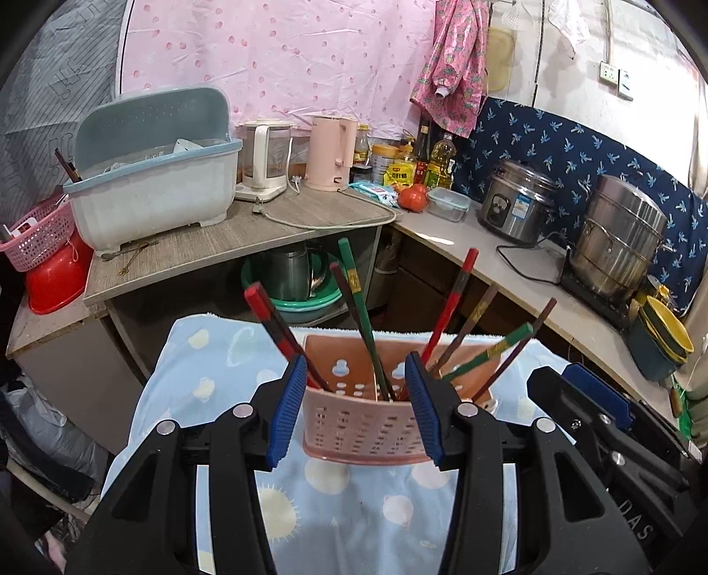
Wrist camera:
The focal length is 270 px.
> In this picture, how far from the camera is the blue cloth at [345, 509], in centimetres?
21.7 centimetres
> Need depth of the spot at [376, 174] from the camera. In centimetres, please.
98.2 centimetres
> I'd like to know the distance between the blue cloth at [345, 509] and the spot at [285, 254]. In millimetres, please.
651 millimetres
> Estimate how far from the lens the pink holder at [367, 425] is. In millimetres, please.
210 millimetres
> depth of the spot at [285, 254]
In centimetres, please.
74.9 centimetres
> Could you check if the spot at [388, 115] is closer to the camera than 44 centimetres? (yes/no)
no
